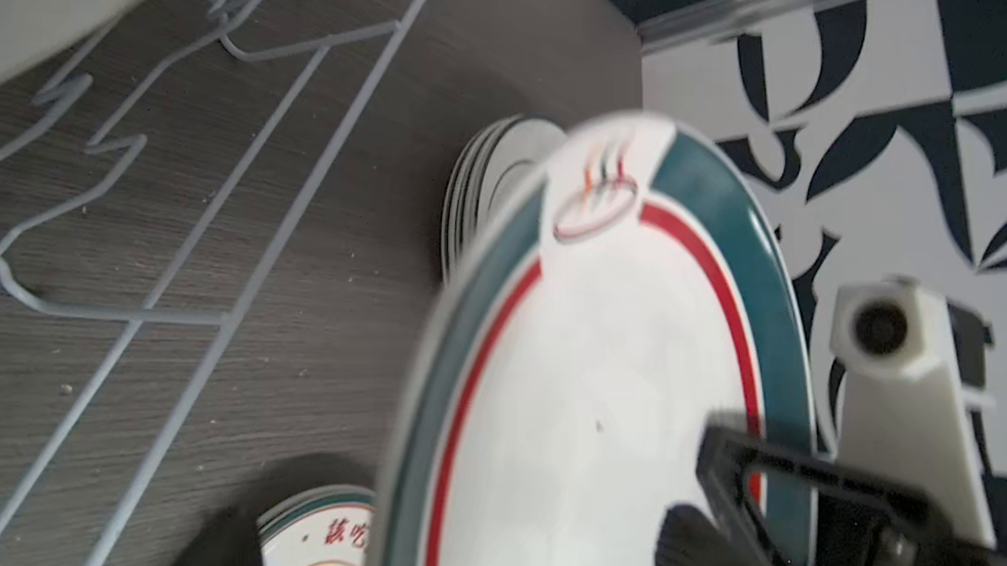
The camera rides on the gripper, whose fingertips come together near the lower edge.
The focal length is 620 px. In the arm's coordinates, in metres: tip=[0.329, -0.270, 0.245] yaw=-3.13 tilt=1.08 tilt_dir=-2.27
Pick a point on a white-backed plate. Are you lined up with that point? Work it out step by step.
White-backed plate: pixel (617, 317)
Where the gripper would land if lowered straight down: (446, 545)
Error right in the picture ≈ 0.068 m
Error up in the picture ≈ 0.037 m
Picture right, in the arm's axes = (cos(yaw), sin(yaw)) = (cos(-3.13), sin(-3.13)) = (-1.000, -0.012)
Picture up, in the arm's axes = (-sin(yaw), cos(yaw)) = (0.012, -1.000)
Move = error right × picture right + error up × picture up = 0.068 × (-1.000, -0.012) + 0.037 × (0.012, -1.000) = (-0.068, -0.038) m
Goal = tip + move = (0.329, -0.270) + (-0.068, -0.038) = (0.261, -0.308) m
Distance to move = √((-0.068)² + (-0.038)²) = 0.078 m
Lined up (within 0.02 m)? 0.078 ≥ 0.02, so no
